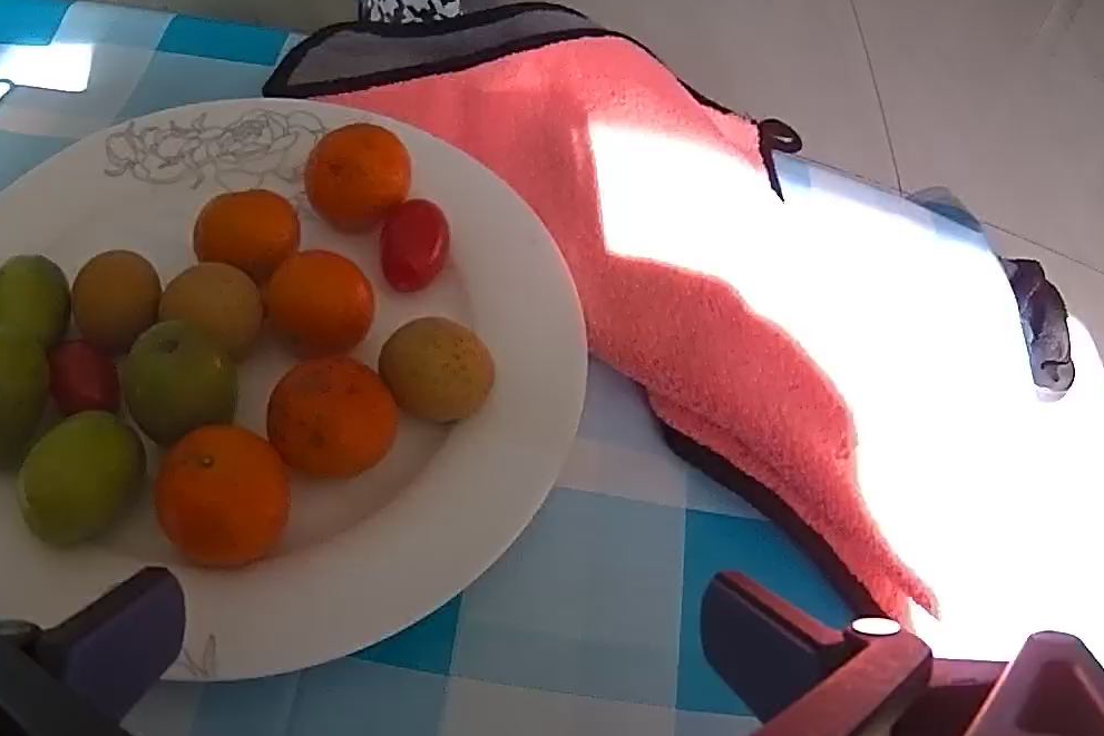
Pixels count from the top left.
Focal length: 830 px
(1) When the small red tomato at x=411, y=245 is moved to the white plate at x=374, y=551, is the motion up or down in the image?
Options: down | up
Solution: down
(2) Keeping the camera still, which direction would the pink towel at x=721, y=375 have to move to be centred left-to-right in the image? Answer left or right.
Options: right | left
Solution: left
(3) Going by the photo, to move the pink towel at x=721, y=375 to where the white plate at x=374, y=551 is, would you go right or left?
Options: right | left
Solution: left
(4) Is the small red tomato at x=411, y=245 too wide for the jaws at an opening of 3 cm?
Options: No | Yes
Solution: No
